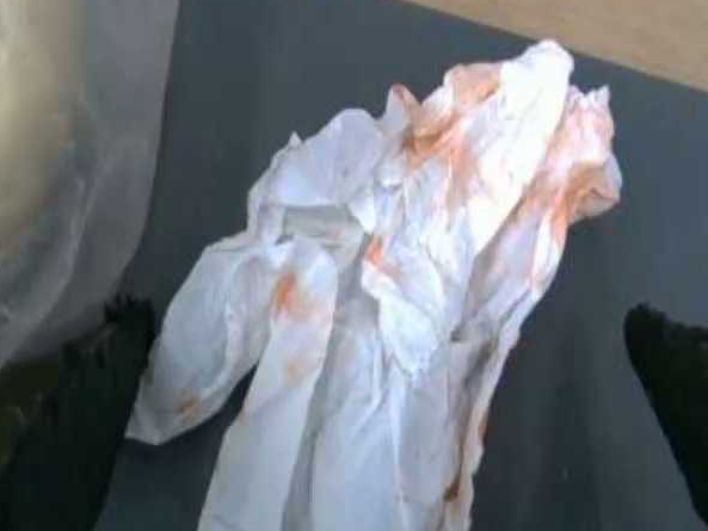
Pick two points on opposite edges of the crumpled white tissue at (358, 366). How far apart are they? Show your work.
Real span ≈ 6.3 cm
Edges: (180, 287), (485, 423)
Apparent span = sqrt((485 - 180)^2 + (423 - 287)^2) = 334 px
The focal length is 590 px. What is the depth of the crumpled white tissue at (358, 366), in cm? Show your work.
Distance = focal length * real span / apparent span = 590 * 6.3 / 334 = 11.1 cm
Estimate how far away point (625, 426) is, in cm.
13.3
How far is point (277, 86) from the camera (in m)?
0.153
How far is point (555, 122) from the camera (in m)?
0.128
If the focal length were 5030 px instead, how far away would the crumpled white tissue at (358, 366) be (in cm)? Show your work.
Distance = focal length * real span / apparent span = 5030 * 6.3 / 334 = 94.9 cm
